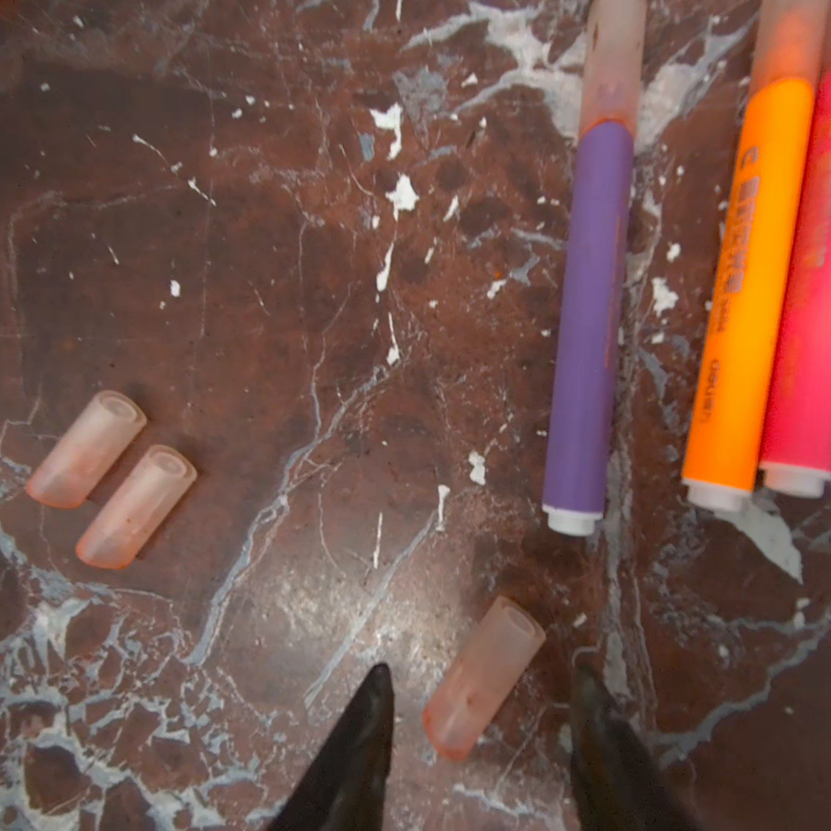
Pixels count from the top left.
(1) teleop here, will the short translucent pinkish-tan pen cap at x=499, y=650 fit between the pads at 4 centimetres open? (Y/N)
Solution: Y.
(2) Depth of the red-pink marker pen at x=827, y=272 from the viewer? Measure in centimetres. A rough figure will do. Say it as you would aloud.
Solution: Eleven centimetres.
